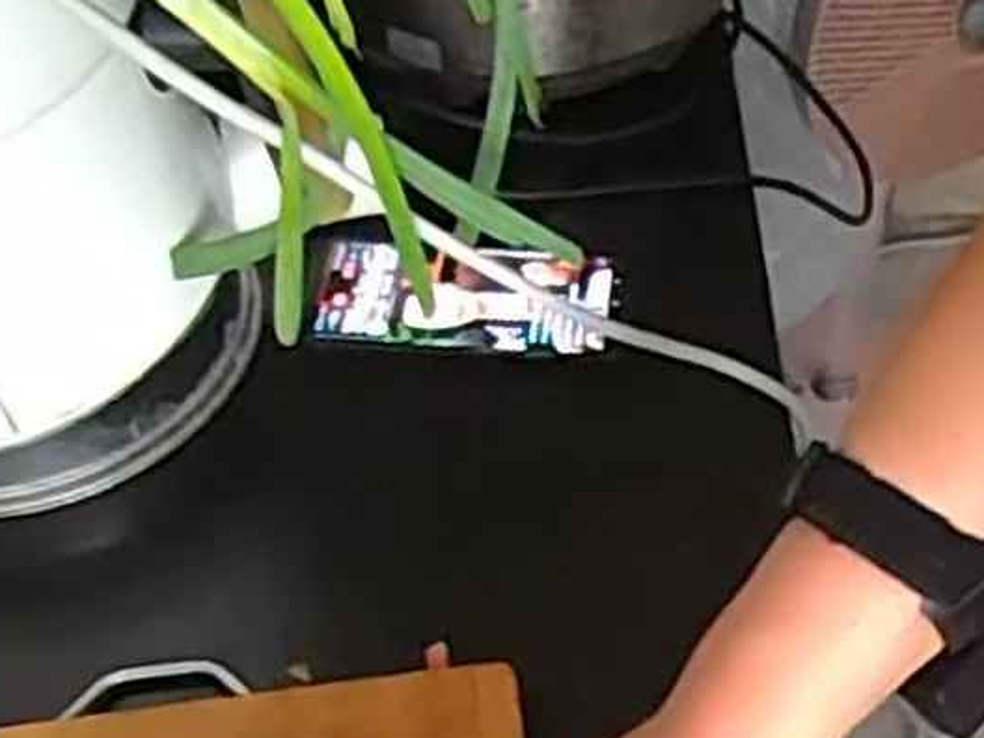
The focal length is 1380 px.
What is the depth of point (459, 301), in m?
0.72
